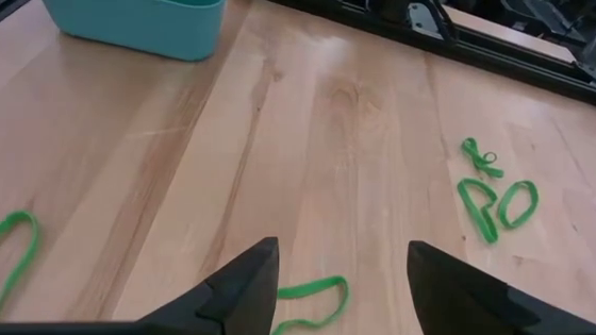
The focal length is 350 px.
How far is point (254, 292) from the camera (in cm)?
7.4
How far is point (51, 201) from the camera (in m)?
0.21
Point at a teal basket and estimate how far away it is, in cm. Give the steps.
Pixel: (169, 28)
Edge pixels: (62, 30), (218, 30)
Span in pixels = 218 - 62 = 156 px
Real span ≈ 13.2 cm
Distance = focal length * real span / span in pixels = 350 * 13.2 / 156 = 29.6 cm
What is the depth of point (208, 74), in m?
0.32
